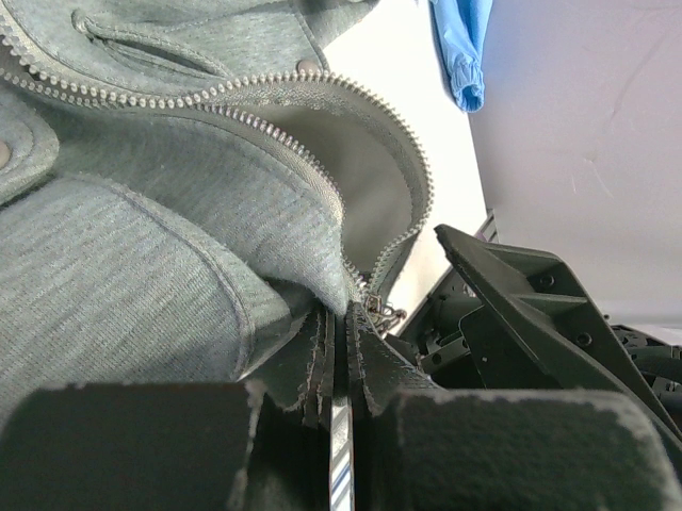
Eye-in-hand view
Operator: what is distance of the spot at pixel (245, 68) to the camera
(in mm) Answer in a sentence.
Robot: The depth of the spot at pixel (245, 68) is 234 millimetres.
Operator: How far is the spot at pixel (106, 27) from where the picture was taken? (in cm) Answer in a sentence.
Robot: The spot at pixel (106, 27) is at a depth of 16.8 centimetres.
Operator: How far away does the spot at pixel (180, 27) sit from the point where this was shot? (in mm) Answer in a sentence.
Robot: Looking through the camera, the spot at pixel (180, 27) is about 204 millimetres away.
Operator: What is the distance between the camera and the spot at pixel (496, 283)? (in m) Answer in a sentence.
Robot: The spot at pixel (496, 283) is at a depth of 0.155 metres.
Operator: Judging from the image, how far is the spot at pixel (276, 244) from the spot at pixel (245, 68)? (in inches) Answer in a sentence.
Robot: In the real scene, the spot at pixel (276, 244) and the spot at pixel (245, 68) are separated by 6.0 inches, point to point.
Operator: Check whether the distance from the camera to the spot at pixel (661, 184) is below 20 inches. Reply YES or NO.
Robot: NO.
